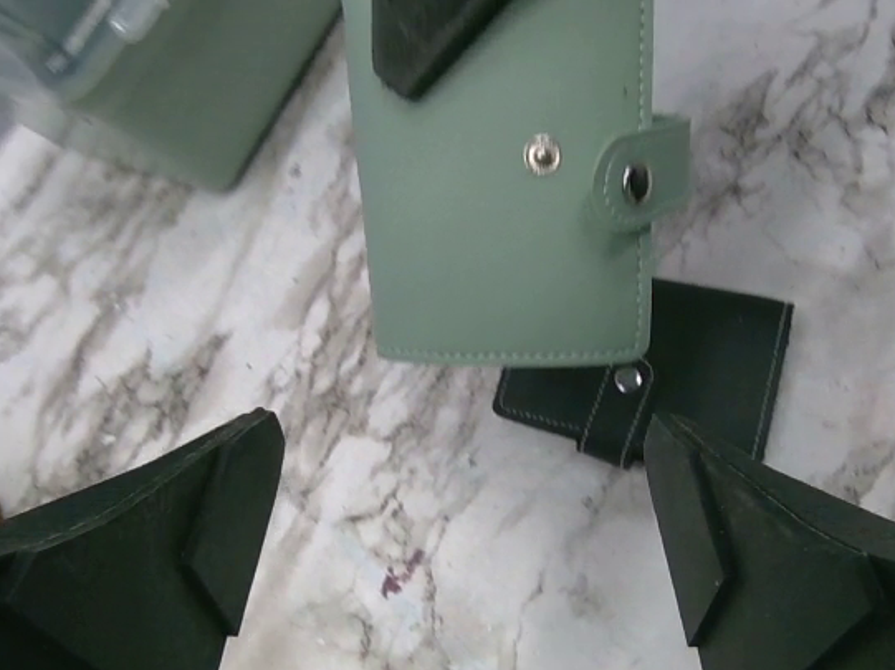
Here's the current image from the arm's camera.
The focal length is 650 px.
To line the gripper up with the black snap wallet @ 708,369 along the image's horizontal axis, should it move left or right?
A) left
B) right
B

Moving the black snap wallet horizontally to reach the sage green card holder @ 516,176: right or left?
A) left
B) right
A

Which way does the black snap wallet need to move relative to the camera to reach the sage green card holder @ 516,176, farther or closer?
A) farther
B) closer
B

